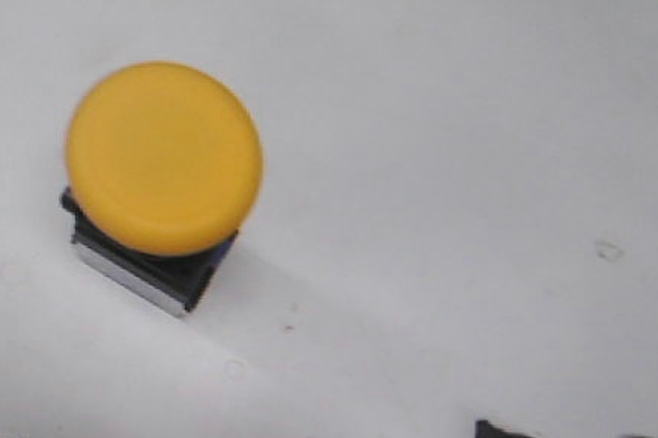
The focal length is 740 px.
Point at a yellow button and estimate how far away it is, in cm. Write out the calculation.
Position in the image: (164, 161)
Edges: (67, 158), (261, 158)
Apparent size = 261 - 67 = 194 px
True size ≈ 3.8 cm
Distance = focal length · true size / apparent size = 740 · 3.8 / 194 = 14.5 cm
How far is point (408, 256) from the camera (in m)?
0.229
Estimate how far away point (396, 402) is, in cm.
22.0
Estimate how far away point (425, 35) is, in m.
0.245
